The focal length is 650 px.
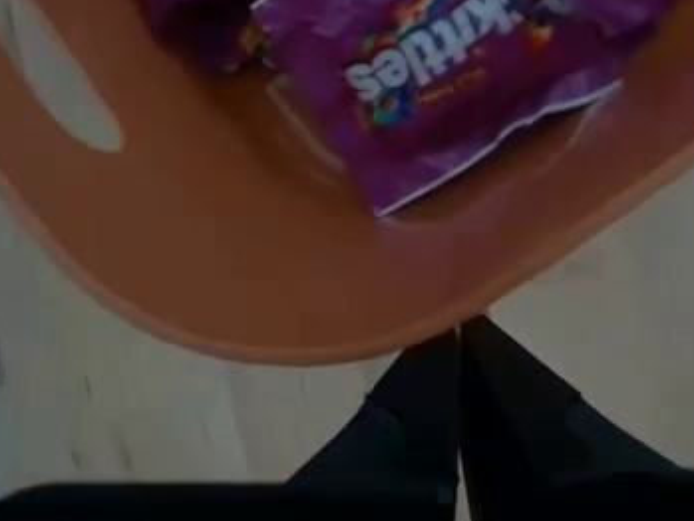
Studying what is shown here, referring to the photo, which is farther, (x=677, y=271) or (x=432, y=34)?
(x=677, y=271)

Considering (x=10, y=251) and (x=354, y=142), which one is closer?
(x=354, y=142)

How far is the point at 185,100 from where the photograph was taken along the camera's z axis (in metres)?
0.180

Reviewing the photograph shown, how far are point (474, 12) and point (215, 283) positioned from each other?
10.0 cm

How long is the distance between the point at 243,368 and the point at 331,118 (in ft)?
0.307

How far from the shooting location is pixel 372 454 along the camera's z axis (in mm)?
63

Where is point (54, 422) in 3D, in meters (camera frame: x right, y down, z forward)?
(-0.103, 0.057, 0.236)

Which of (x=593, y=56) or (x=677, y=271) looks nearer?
(x=593, y=56)

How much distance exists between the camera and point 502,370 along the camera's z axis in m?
0.081

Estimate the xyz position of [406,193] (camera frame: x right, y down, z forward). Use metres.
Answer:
(0.017, -0.018, 0.177)

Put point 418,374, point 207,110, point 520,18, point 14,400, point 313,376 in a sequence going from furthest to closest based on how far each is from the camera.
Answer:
point 14,400
point 313,376
point 207,110
point 520,18
point 418,374

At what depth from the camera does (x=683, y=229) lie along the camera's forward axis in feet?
0.626

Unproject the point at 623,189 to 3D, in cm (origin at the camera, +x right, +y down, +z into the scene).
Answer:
(3.6, -0.9, 8.1)

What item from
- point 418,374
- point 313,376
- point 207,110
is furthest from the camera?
point 313,376

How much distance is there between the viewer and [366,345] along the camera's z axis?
8.9cm

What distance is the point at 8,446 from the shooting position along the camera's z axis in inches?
9.45

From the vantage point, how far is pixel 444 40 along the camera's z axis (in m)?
0.163

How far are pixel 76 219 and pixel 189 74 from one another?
0.320 ft

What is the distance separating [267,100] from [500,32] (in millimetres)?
71

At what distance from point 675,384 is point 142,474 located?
0.179m

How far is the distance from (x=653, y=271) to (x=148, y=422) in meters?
0.174

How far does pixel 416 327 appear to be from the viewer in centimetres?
9.0

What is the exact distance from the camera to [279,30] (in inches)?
6.66
